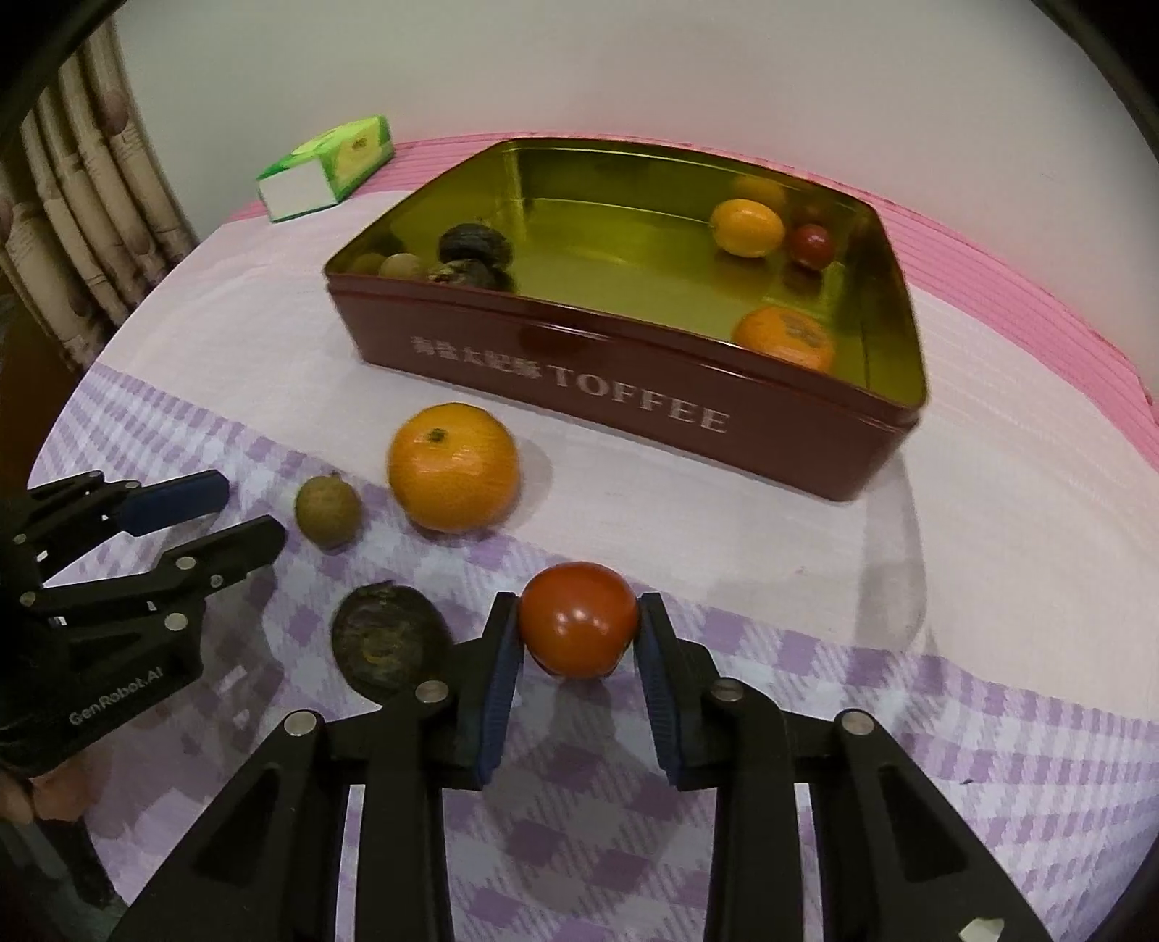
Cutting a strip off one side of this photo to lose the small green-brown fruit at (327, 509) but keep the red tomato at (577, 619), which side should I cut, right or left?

Left

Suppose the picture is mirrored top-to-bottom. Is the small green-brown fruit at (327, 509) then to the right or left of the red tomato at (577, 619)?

Left

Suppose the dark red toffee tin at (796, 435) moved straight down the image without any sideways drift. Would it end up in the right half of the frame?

Yes

